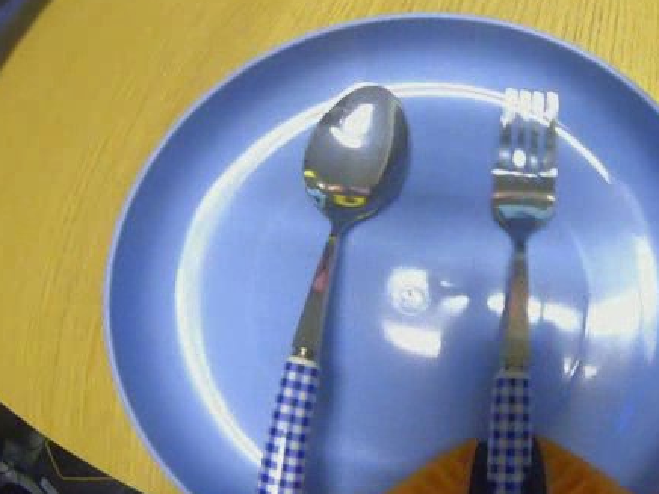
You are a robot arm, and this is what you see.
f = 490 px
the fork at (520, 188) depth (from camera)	15.5 cm
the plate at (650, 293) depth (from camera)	13.3 cm
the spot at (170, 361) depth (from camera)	16.5 cm
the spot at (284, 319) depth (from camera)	16.9 cm
